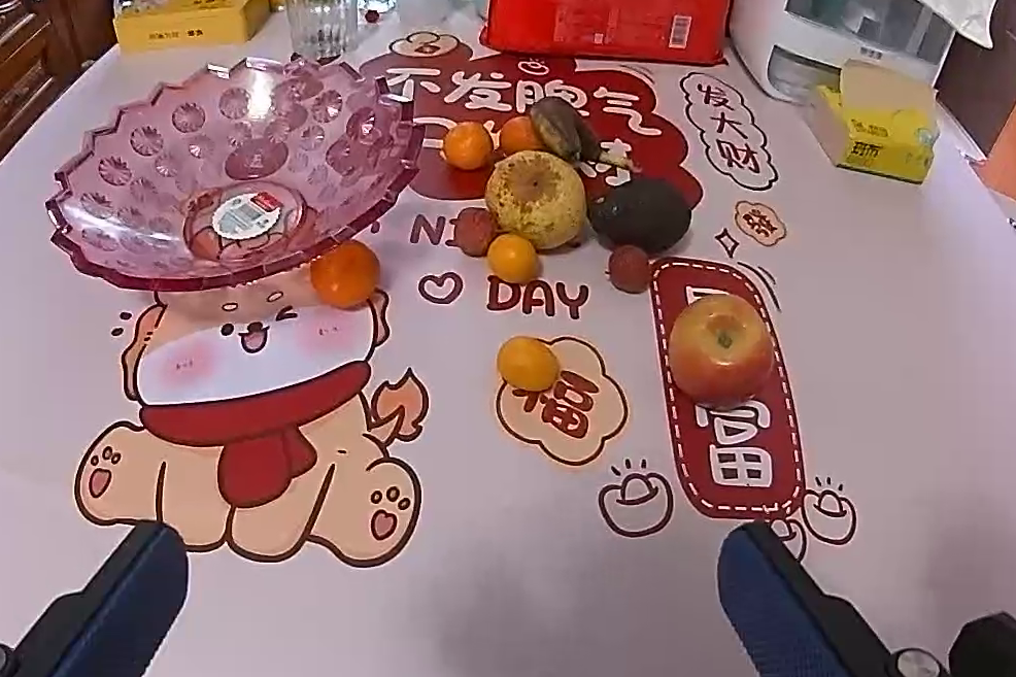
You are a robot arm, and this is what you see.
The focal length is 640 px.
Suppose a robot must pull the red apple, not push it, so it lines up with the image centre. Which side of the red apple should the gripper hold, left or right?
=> Left.
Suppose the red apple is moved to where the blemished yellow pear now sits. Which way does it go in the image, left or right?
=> Left.
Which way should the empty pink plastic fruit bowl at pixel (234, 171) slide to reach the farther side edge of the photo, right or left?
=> Right.
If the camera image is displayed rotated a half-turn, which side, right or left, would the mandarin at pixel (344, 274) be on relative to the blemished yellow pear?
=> Right.
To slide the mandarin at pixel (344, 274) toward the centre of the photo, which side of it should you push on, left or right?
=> Left.
